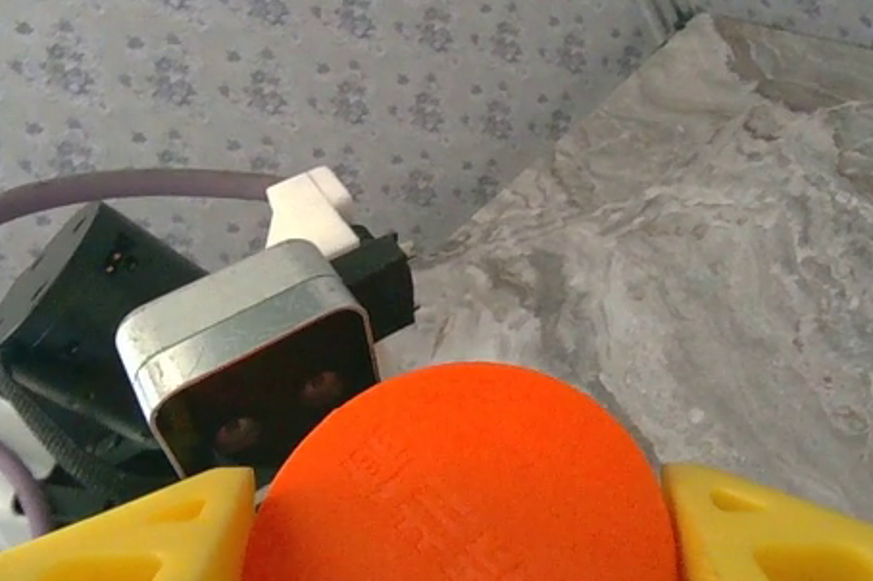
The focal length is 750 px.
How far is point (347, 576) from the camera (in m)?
0.075
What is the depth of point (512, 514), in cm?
7.7
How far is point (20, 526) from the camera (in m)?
0.260
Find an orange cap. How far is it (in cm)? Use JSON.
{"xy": [466, 530], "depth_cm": 7.7}
